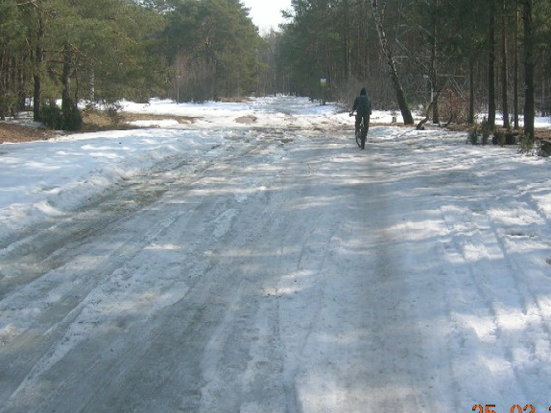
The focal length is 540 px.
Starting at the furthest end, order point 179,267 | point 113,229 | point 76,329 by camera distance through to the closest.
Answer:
1. point 113,229
2. point 179,267
3. point 76,329

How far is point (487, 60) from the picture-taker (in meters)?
21.0

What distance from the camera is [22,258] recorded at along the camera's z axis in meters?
5.85

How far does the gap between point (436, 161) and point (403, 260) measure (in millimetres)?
7459

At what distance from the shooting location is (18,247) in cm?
619

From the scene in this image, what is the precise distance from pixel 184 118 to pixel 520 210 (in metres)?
26.2

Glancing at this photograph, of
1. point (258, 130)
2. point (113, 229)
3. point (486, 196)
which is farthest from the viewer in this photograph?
point (258, 130)

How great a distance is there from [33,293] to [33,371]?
4.51 ft

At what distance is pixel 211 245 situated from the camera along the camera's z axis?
6.24 meters

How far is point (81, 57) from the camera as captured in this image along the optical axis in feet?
74.4

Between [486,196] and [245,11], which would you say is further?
[245,11]

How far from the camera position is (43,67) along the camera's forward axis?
21.1 m

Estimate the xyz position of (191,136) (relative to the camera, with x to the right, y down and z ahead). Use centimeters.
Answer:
(-278, -233, 1811)

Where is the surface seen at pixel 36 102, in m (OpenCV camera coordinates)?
(-9.79, -4.30, 22.70)

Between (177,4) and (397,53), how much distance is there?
3725 cm

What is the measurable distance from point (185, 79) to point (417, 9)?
4352 cm

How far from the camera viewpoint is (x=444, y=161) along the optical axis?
489 inches

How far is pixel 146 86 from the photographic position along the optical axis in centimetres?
2494

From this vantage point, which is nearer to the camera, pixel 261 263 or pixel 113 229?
pixel 261 263

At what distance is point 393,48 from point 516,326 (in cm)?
3268

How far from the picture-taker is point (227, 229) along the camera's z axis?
6.91 metres

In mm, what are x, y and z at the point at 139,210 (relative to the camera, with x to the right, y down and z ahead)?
(-1972, 56, 7958)

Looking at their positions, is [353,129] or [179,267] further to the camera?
[353,129]
